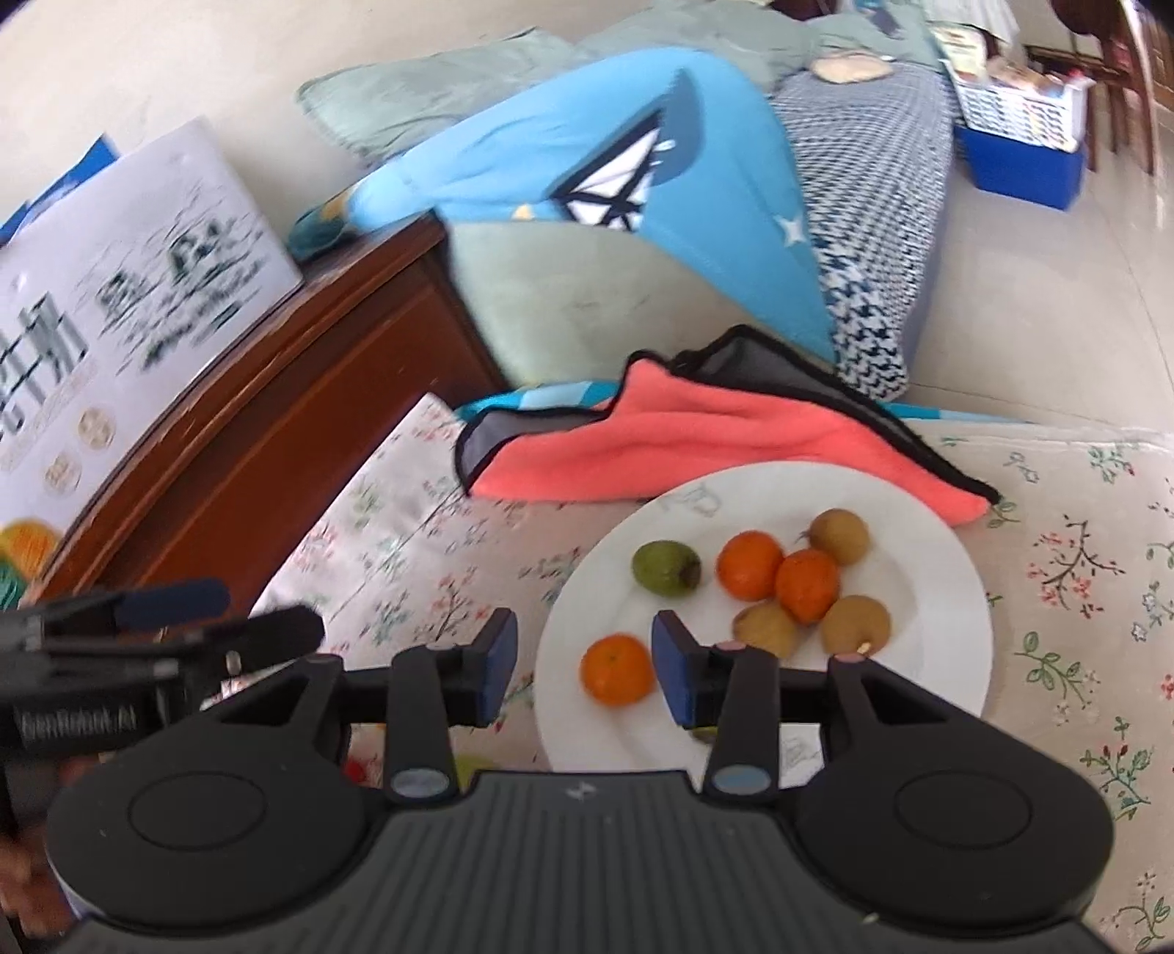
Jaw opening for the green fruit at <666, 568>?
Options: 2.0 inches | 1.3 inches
1.3 inches
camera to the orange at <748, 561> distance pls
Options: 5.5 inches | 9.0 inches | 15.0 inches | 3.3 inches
9.0 inches
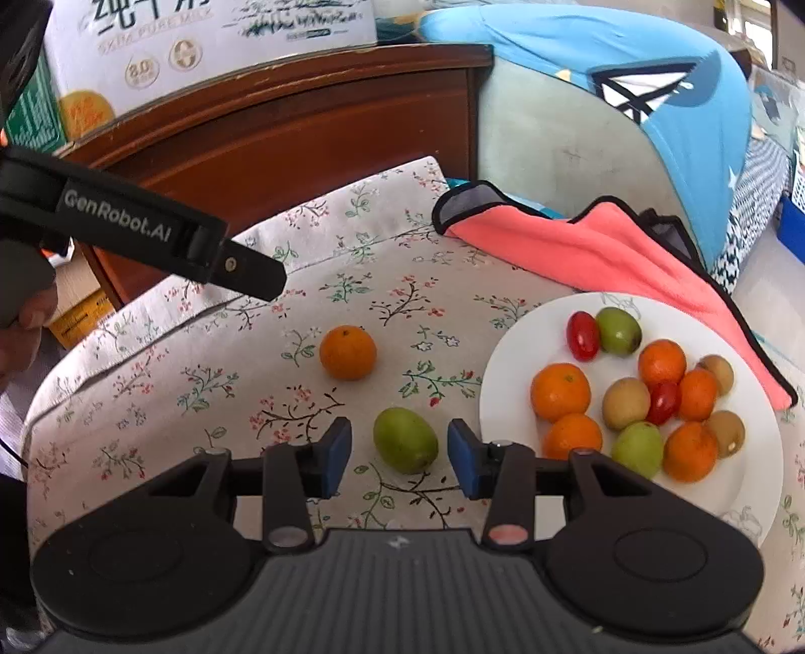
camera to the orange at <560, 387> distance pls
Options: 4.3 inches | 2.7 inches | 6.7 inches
6.7 inches
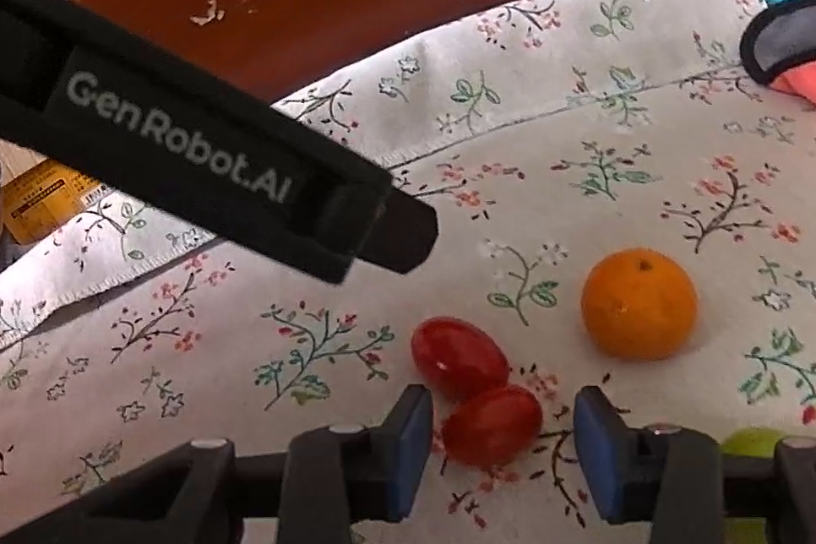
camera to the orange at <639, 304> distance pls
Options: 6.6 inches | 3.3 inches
6.6 inches
